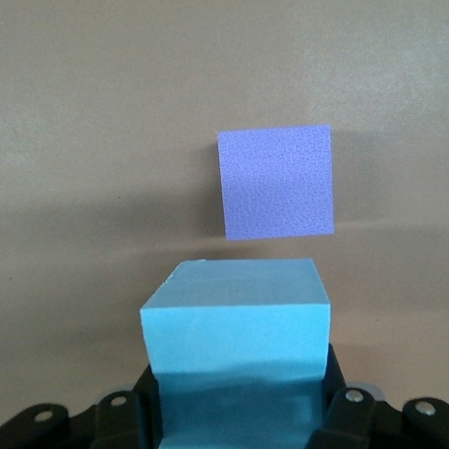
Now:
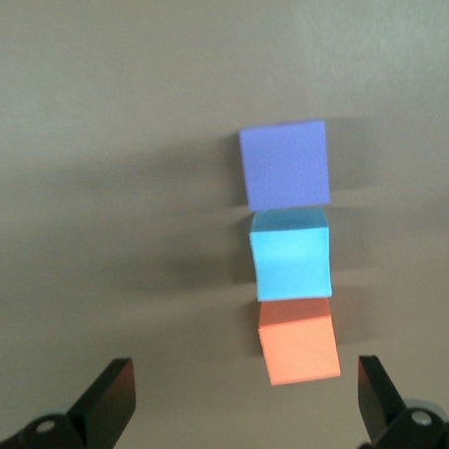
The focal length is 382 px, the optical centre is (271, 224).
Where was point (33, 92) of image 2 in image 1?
out of view
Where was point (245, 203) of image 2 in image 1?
[222, 233]
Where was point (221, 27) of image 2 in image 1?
[203, 14]
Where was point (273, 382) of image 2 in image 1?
out of view
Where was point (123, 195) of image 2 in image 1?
[68, 218]
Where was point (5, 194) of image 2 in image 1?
out of view
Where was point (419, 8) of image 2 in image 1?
[443, 4]
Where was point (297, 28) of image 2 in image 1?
[295, 21]
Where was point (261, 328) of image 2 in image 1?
hidden
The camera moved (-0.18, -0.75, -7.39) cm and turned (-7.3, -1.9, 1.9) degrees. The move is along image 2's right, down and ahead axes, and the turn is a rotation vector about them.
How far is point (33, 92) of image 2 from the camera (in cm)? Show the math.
Same point in image 1: out of view, so can't triangulate
Depth by eye ≈ 32.2 cm
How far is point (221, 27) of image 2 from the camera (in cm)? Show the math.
Same point in image 1: (203, 14)
Lens distortion: small
Corrected for the turn = (203, 14) rotated by (7.3, 1.9, -1.9) degrees = (203, -51)
Parallax in y = -51 − 27 = -78 px
Pixels from centre = -51 − 224 = -275 px
Depth = (focal length × move down − pixels from centre × move ahead) ÷ parallax = (382 × (-0.75) − (-275) × (-7.39)) ÷ (-78) = (-286.5 − 2032.25) ÷ (-78) = -2318.75 ÷ (-78) = 29.7 cm
